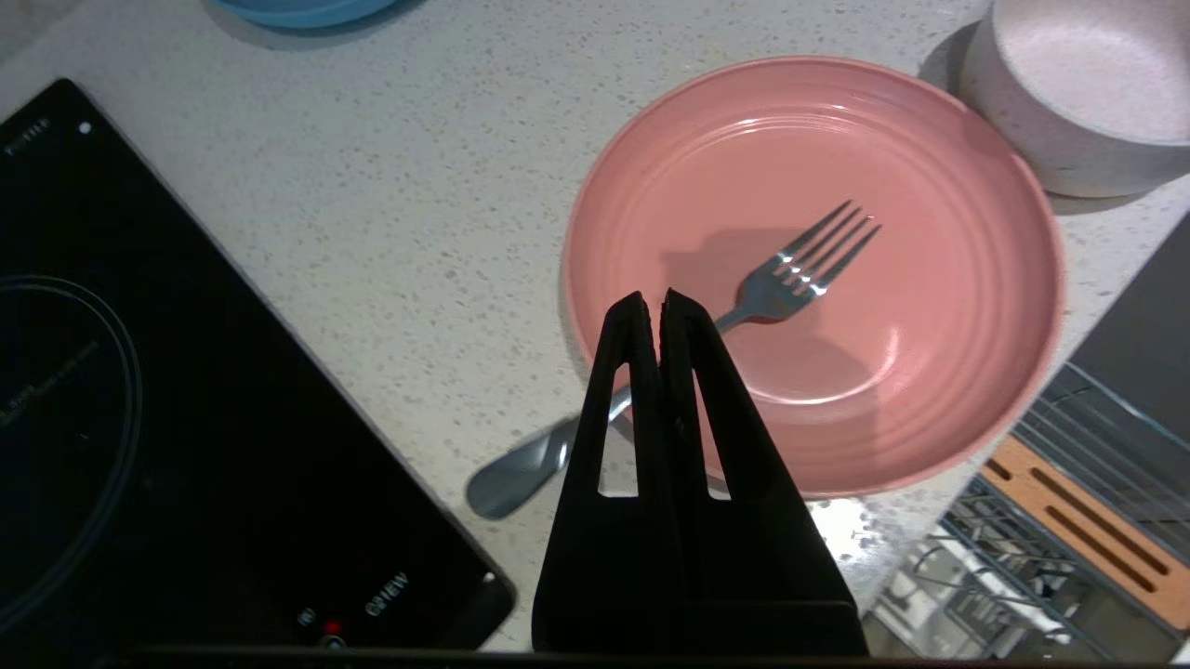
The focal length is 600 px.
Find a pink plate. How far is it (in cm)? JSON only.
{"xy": [940, 373], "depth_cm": 24.7}
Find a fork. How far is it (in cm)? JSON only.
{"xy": [799, 269], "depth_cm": 27.0}
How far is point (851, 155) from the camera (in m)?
0.284
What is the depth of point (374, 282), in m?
0.311
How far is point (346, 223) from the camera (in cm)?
32.5
